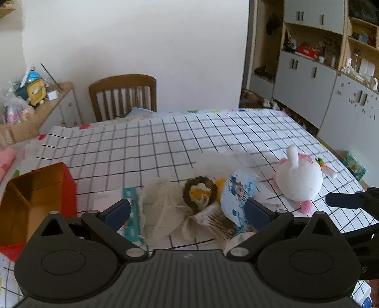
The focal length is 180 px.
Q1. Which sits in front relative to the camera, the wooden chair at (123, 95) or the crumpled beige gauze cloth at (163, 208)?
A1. the crumpled beige gauze cloth

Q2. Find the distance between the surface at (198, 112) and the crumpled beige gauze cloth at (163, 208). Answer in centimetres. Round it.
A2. approx. 41cm

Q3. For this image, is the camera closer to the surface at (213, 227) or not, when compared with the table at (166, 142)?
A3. yes

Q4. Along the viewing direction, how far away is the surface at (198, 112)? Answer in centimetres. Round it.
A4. approx. 60cm

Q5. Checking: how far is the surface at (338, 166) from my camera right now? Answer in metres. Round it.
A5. approx. 0.40m

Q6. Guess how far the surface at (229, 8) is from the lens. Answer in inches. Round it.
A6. approx. 35in

